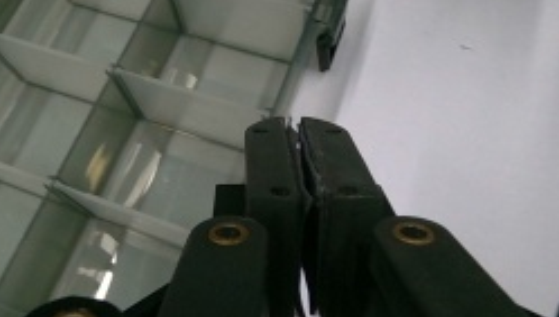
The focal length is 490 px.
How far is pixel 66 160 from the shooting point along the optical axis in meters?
0.170

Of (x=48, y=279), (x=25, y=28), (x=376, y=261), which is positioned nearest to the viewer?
(x=376, y=261)

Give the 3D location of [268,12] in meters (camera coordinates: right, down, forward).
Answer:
(-0.005, -0.060, 0.199)

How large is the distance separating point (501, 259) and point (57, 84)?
20.2 cm

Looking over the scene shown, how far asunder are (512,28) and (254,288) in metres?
0.219

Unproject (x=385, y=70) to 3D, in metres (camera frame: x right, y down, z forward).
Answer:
(0.048, -0.040, 0.227)

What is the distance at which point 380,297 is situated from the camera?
79 mm

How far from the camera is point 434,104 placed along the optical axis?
21.9 cm

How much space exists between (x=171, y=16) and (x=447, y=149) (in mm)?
134

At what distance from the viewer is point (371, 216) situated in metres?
0.083

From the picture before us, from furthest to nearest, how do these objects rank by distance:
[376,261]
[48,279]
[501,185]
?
[501,185] → [48,279] → [376,261]

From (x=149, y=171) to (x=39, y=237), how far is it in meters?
0.055

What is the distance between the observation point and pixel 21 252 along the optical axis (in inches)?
6.26

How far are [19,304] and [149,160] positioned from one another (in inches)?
2.97

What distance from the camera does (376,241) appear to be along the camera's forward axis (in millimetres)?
75

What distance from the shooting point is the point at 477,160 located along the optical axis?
0.687 feet

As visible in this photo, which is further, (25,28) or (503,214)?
(25,28)

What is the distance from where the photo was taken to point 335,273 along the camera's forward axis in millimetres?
85

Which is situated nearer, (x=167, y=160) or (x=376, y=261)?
(x=376, y=261)

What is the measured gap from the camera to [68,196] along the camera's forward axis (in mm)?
172

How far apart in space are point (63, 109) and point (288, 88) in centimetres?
11.2

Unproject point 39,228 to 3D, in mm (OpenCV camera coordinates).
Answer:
(-83, 24, 165)

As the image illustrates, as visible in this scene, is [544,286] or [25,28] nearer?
[544,286]
